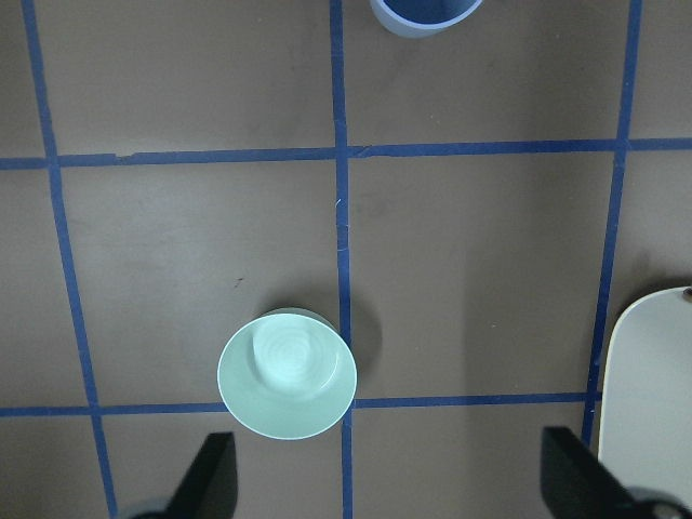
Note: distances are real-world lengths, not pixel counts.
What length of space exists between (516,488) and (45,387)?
0.476m

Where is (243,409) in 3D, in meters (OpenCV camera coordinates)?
(-0.093, 0.133, 0.446)

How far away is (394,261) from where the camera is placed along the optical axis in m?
0.447

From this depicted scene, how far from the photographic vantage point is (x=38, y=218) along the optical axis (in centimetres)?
43.5

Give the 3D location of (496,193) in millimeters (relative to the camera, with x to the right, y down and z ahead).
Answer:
(127, -57, 431)

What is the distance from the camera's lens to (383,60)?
0.402 meters

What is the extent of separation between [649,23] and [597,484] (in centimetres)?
41.1

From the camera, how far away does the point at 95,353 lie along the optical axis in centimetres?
47.0

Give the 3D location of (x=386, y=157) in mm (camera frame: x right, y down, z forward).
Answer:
(32, -86, 422)

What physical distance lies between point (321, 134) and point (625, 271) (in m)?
0.296

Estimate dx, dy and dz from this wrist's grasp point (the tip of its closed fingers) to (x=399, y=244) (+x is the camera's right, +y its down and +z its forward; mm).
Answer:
(33, -71, 283)

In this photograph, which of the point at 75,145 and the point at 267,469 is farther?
the point at 267,469

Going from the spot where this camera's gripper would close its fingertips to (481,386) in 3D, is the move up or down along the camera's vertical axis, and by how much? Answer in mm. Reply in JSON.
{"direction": "down", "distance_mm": 64}

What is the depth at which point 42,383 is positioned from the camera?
0.479 meters

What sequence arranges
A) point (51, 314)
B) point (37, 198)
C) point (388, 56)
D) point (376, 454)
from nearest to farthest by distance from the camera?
point (388, 56) < point (37, 198) < point (51, 314) < point (376, 454)

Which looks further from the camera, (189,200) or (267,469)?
(267,469)

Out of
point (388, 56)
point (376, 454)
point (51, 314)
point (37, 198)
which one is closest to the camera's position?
point (388, 56)

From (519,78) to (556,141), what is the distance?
0.061 metres

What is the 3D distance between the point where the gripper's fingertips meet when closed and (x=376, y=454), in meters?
0.368

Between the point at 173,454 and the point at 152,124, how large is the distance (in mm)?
318

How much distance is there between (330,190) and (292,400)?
0.202 meters

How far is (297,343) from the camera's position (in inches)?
18.36

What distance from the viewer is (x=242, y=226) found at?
438 mm

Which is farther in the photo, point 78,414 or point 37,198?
point 78,414

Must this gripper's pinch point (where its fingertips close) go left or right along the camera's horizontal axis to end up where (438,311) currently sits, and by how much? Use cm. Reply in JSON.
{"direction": "right", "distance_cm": 7.1}

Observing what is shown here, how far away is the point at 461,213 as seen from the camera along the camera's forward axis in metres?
0.436

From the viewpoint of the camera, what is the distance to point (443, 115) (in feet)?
1.356
